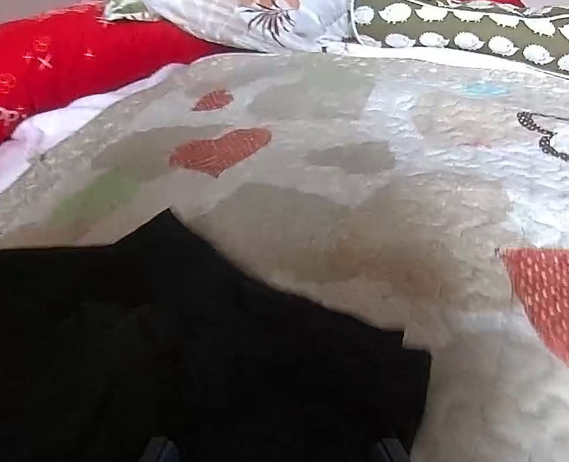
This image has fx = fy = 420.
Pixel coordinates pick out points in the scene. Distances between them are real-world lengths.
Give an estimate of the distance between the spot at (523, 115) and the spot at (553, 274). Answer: Around 225 mm
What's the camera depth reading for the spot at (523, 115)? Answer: Around 349 mm
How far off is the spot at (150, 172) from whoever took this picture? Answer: Around 368 mm
